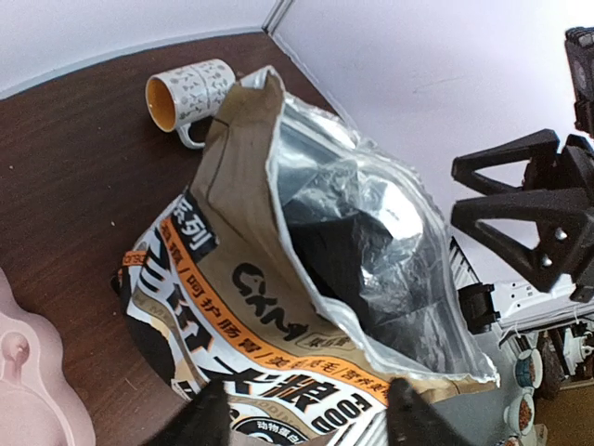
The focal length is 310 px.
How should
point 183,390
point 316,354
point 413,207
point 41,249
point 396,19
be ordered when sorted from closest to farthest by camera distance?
1. point 316,354
2. point 413,207
3. point 183,390
4. point 41,249
5. point 396,19

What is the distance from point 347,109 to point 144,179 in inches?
19.51

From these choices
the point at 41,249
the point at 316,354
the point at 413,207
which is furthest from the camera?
the point at 41,249

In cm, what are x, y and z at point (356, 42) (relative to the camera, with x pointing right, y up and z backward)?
(11.3, 41.9, -59.7)

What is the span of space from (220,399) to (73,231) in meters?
0.35

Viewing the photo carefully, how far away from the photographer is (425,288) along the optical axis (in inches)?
7.37

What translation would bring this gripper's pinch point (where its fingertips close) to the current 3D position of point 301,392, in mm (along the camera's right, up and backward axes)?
(-4, -51, -93)

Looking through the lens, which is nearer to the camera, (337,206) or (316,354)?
(316,354)

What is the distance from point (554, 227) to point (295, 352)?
156 mm

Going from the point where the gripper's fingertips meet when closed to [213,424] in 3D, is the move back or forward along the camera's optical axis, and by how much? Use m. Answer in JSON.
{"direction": "back", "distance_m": 0.018}

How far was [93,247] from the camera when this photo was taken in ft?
1.05

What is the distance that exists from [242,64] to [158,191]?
0.35 m

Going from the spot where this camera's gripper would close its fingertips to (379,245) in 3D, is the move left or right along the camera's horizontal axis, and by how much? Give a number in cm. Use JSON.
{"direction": "right", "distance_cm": 4.5}

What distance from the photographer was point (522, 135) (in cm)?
48.5

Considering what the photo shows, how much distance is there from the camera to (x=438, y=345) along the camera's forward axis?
0.18m

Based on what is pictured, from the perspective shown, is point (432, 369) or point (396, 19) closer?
point (432, 369)

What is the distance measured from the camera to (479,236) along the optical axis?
0.529 feet

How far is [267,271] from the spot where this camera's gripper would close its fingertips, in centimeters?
5.0

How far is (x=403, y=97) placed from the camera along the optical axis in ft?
1.98

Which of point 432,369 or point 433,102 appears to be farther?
point 433,102

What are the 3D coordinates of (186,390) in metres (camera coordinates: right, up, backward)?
(-0.091, -0.120, -0.206)

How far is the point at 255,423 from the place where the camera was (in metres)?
0.20

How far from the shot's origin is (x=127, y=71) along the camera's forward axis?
42.8 cm

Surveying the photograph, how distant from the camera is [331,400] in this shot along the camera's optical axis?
191mm

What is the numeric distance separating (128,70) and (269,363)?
52.8 centimetres

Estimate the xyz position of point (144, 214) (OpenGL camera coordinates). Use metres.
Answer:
(-0.210, 0.024, -0.371)

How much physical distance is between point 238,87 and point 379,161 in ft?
0.28
